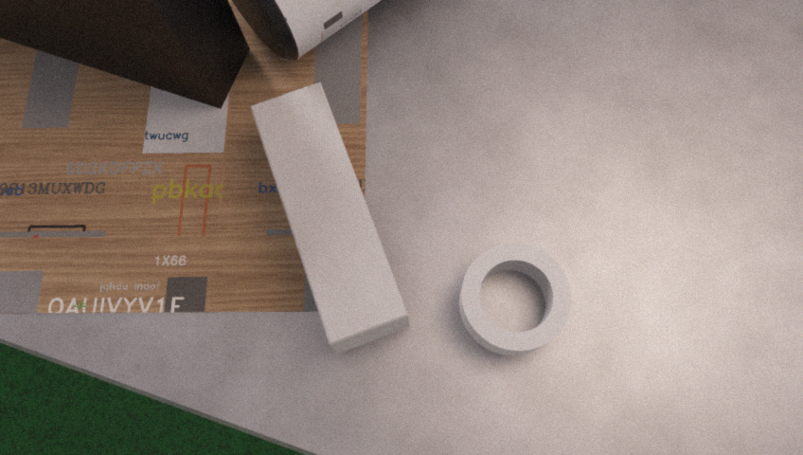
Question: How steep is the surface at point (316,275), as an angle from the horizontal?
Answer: 0°

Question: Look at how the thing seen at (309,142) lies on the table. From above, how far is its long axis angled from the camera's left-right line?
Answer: 70°

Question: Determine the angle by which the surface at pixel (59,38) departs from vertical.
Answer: 0°

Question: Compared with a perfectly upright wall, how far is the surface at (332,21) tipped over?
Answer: 4°

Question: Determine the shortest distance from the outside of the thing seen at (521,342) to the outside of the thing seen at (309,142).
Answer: 2.4 centimeters

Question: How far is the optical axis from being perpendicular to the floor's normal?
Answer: 73°

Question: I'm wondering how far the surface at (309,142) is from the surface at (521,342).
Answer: 12.9 centimeters

